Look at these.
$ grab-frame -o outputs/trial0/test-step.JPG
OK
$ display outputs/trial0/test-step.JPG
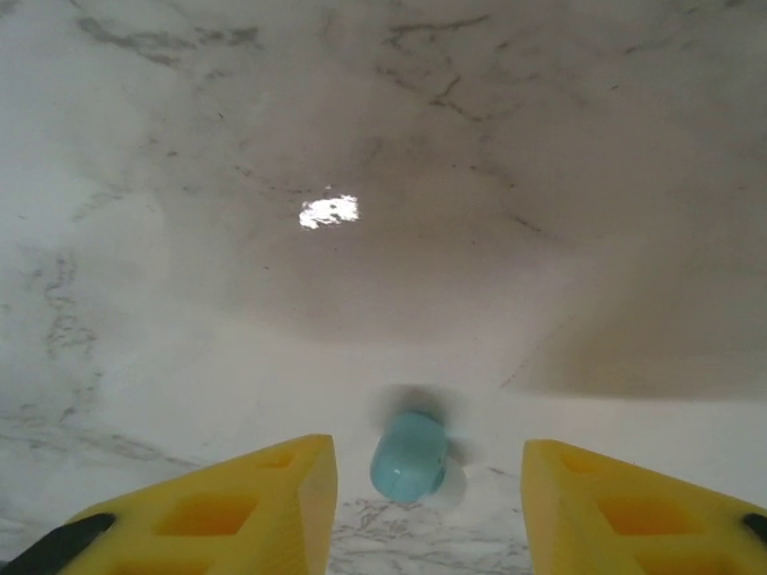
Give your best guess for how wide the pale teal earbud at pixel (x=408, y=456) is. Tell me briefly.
1.5 centimetres or so.

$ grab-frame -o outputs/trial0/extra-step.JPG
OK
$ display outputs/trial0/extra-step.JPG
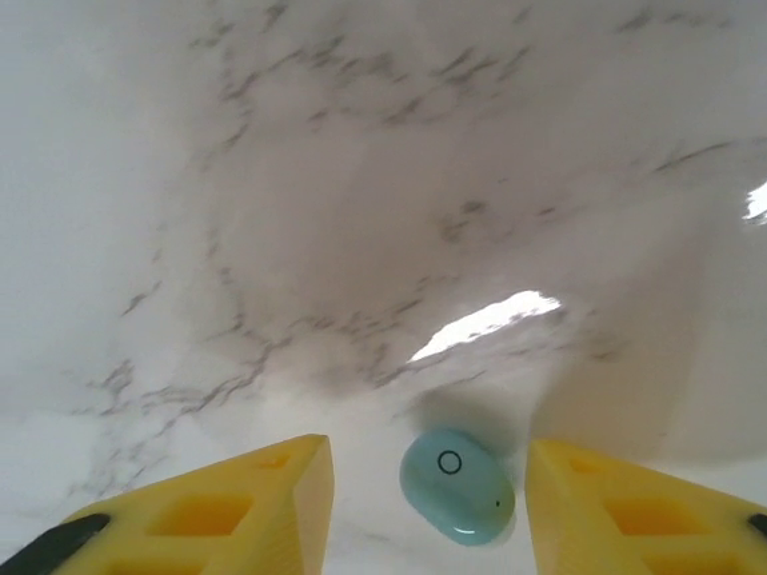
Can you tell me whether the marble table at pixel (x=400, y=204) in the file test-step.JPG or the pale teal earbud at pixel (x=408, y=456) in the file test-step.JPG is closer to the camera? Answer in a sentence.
The marble table is closer to the camera.

